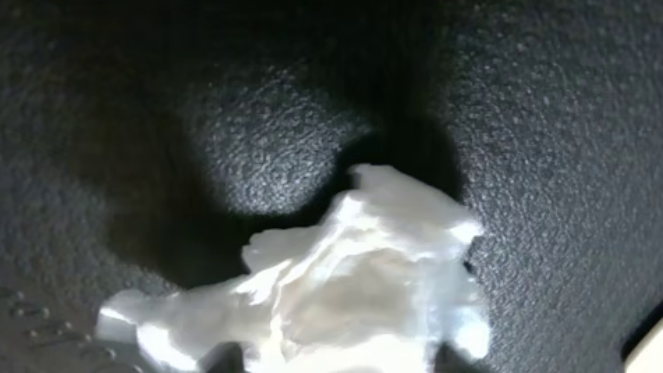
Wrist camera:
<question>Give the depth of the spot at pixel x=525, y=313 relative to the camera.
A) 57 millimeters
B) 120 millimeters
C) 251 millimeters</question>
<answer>B</answer>
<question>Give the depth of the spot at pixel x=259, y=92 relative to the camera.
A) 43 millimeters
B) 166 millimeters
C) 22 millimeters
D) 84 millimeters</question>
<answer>D</answer>
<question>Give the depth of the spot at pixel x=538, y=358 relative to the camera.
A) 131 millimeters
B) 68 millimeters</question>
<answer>A</answer>
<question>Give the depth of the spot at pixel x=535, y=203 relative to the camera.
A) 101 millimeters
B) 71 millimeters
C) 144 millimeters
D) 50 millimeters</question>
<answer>A</answer>
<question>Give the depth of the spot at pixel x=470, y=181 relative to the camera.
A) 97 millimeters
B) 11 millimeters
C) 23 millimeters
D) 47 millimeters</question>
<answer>A</answer>
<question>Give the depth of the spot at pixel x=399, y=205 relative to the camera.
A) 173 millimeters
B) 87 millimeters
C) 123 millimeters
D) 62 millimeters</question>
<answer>B</answer>
